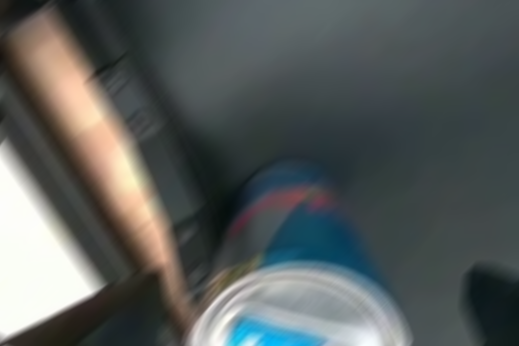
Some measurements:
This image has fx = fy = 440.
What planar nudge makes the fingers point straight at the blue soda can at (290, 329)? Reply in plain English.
Lining the jaws up with the blue soda can at (290, 329) requires a translation of 0.6 cm to the left and 0.3 cm down.
